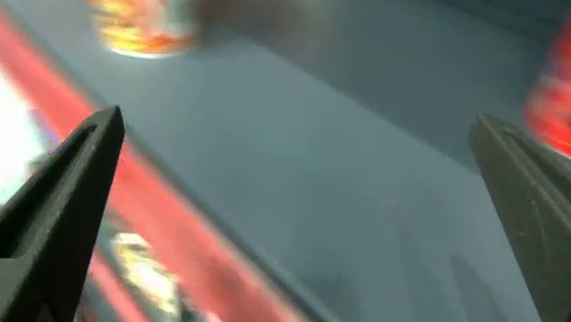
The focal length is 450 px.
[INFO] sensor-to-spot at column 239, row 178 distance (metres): 0.236
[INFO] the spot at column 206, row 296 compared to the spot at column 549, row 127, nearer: spot at column 206, row 296
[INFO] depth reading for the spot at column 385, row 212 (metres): 0.229
